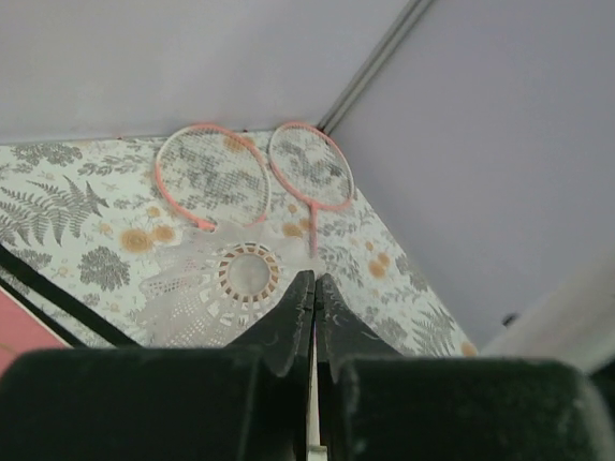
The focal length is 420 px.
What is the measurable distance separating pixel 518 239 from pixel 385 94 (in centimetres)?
40.3

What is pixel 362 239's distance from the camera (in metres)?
0.82

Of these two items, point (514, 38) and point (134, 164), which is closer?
point (134, 164)

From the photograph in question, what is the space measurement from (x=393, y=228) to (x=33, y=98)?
666 mm

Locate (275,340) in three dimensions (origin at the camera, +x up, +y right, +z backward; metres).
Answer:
(-0.022, -0.006, -0.085)

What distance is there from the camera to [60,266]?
49.5 cm

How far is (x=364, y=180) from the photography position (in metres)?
0.96

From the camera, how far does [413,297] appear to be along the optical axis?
2.627ft

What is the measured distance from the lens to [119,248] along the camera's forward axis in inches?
21.52

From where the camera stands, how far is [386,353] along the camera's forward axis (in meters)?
0.08

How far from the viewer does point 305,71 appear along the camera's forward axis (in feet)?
2.61

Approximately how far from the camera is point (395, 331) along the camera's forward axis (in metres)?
0.72

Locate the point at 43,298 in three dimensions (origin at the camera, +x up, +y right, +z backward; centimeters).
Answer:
(-7.5, -29.1, -46.5)

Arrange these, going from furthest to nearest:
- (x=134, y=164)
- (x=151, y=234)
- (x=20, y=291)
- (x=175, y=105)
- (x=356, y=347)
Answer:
(x=175, y=105)
(x=134, y=164)
(x=151, y=234)
(x=20, y=291)
(x=356, y=347)

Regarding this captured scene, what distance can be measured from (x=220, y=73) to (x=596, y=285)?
0.60 metres

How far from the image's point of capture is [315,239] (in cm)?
74.3

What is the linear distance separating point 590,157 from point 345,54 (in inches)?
18.81

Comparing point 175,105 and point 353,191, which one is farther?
point 353,191

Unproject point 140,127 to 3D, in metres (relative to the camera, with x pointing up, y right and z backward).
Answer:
(0.167, -0.270, -0.678)

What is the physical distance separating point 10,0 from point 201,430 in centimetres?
54.9

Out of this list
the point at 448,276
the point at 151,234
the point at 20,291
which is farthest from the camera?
the point at 448,276

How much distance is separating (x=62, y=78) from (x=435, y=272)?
0.72 meters

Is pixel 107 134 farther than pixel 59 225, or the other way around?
pixel 107 134
